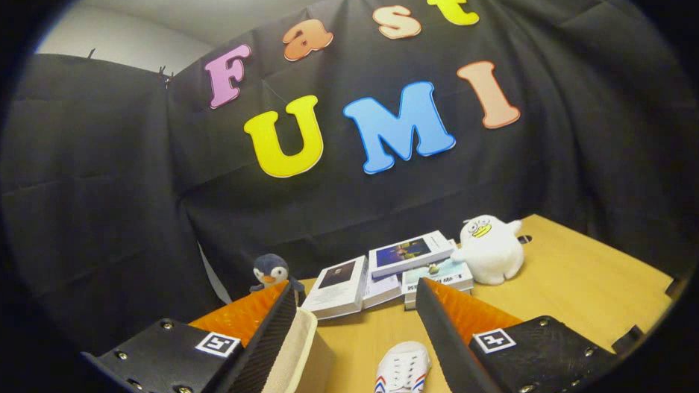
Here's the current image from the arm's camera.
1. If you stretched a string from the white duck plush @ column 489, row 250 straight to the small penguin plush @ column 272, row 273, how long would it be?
about 568 mm
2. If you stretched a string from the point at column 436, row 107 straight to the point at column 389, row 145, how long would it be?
about 249 mm
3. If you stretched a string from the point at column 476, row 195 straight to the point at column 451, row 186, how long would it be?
about 109 mm
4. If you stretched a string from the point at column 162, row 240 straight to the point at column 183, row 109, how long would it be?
about 767 mm
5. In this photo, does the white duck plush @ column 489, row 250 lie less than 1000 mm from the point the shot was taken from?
yes
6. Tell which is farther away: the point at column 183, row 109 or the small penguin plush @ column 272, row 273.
the point at column 183, row 109
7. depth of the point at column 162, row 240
about 836 mm
